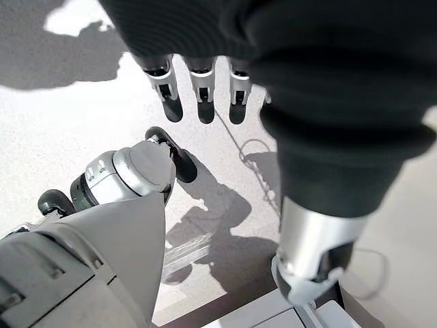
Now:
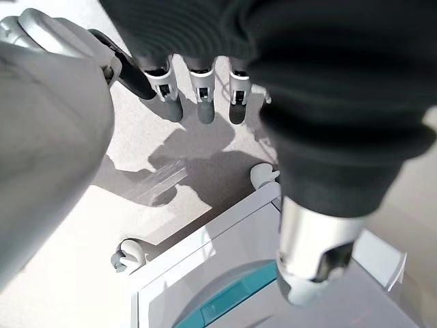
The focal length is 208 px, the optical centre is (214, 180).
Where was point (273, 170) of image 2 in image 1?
hidden
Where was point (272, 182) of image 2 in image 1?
hidden
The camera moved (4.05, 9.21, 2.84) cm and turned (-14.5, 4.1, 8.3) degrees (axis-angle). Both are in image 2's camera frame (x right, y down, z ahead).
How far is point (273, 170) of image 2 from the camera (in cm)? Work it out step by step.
Match in image 1: hidden, so can't triangulate
Depth by eye: about 82.0 cm
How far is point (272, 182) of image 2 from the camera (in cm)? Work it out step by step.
Match in image 1: hidden, so can't triangulate
Depth by eye: about 70.0 cm
